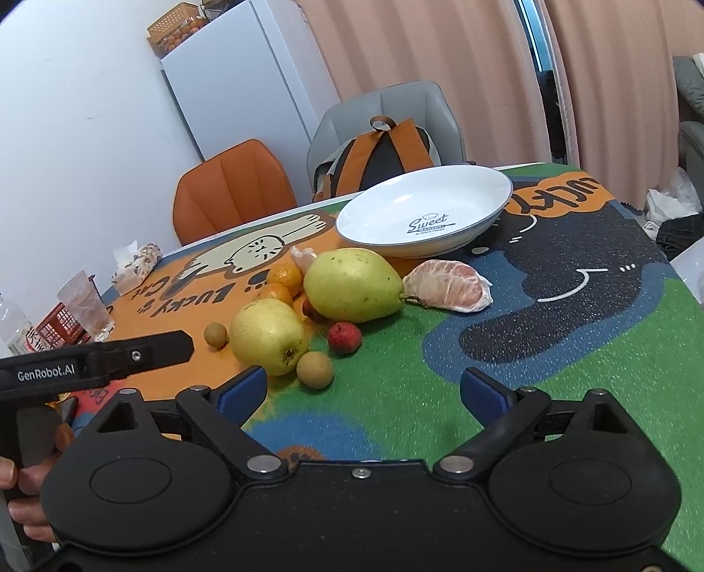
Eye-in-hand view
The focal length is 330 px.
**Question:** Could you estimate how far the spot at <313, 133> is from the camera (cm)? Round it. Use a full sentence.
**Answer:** The distance between the lens and the spot at <313, 133> is 110 centimeters.

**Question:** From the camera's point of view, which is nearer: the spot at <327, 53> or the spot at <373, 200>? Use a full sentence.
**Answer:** Between the spot at <327, 53> and the spot at <373, 200>, the lens is nearest to the spot at <373, 200>.

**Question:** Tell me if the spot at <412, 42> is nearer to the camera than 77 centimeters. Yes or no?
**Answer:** No.

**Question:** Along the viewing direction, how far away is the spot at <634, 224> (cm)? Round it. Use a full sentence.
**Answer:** The spot at <634, 224> has a depth from the camera of 25 centimeters.

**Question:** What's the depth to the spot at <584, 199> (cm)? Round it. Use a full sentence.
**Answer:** Seen from the camera, the spot at <584, 199> lies at a depth of 32 centimeters.

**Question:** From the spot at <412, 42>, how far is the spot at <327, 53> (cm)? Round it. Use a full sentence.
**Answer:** Measured point to point, the spot at <412, 42> and the spot at <327, 53> are 41 centimeters apart.

